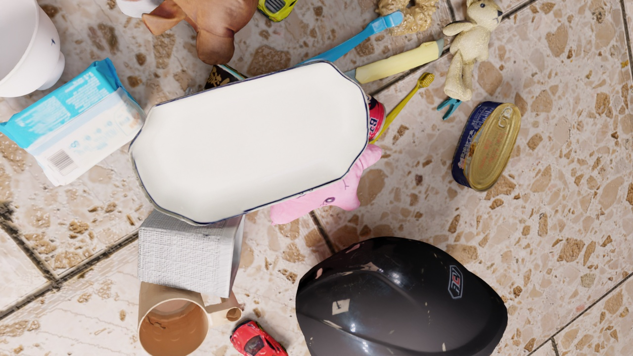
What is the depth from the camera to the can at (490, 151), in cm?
73.9
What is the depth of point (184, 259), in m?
0.52
